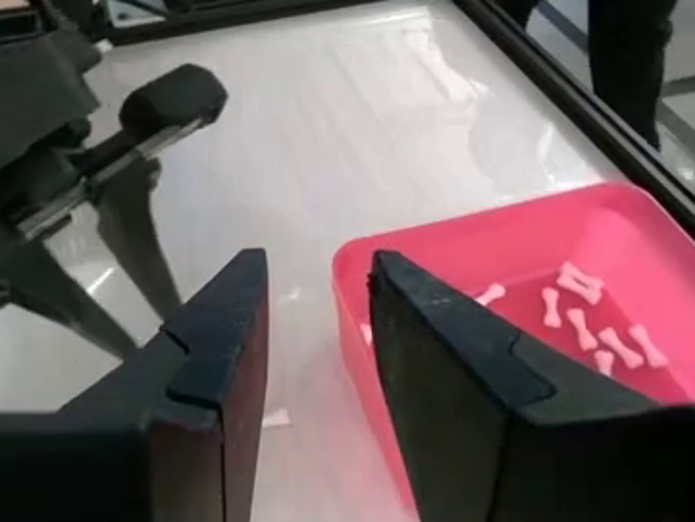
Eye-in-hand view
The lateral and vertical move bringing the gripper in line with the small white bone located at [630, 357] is 0.181 meters right and 0.152 meters down.
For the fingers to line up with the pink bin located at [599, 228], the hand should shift 0.179 meters right.
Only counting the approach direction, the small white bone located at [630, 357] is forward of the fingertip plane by 0.186 meters.
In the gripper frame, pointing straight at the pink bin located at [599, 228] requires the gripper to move down.
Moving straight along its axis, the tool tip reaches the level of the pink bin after 0.237 meters.
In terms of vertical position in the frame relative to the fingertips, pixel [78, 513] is further down.
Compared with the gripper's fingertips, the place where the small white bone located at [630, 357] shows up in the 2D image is lower.
